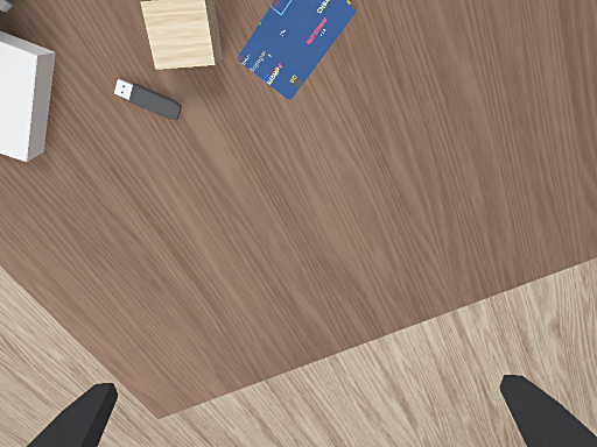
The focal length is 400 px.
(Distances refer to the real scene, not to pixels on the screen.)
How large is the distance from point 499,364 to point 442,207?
170.2 cm

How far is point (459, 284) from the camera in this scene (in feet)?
1.413

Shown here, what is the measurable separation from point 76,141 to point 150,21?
5.40 inches

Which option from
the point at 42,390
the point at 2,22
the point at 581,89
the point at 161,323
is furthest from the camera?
the point at 42,390

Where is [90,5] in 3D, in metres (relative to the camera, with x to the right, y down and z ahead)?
(-0.155, -0.163, 0.295)

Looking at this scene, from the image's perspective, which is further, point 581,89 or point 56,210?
point 56,210

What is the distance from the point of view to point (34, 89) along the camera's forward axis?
296 millimetres

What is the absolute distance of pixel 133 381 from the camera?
1.580ft

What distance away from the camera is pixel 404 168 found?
1.196 ft

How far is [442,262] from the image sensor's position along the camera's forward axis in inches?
16.38

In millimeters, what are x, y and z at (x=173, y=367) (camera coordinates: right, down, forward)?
(-150, 172, 473)

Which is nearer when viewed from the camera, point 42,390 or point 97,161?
point 97,161

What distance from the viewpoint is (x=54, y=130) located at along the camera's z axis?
337 mm

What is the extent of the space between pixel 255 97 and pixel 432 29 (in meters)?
0.149

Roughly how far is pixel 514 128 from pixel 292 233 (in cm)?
22.3

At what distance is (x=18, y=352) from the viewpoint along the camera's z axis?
1625mm

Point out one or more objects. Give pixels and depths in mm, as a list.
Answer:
- block (182, 33): 268 mm
- plug (148, 99): 321 mm
- card (294, 41): 310 mm

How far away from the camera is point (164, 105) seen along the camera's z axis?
32.4cm
